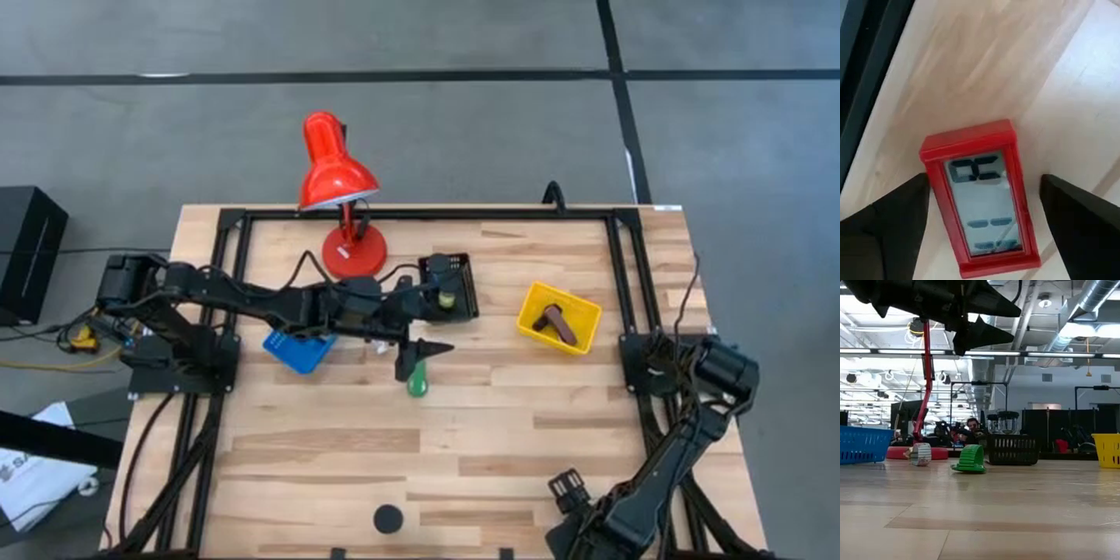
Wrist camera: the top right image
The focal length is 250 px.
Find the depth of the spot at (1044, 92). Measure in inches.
3.5

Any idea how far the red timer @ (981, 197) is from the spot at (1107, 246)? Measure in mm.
40

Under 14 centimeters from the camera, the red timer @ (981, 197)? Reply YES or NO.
YES

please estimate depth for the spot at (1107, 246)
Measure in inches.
2.7

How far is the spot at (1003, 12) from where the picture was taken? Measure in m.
0.079

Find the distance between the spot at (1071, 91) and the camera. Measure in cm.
8.8

